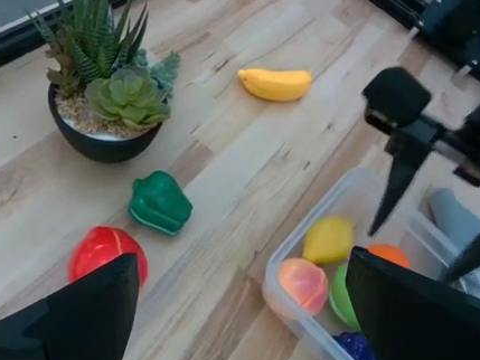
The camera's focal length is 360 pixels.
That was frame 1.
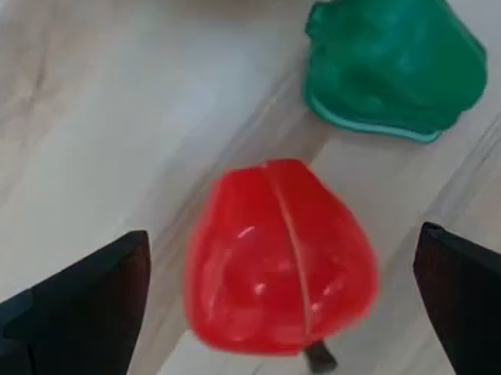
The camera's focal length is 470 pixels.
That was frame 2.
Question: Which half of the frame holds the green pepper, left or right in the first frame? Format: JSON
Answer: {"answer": "left"}

